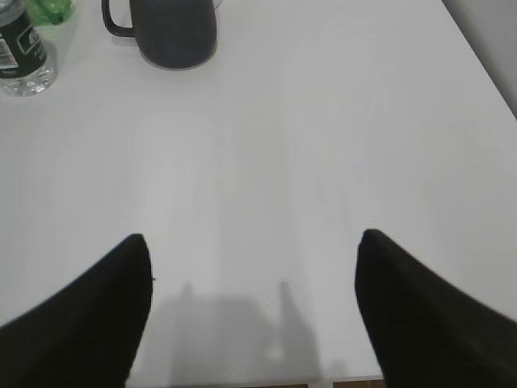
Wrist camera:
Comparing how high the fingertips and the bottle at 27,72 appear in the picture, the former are lower.
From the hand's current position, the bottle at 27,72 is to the left.
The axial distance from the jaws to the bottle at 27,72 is 28.9 cm.
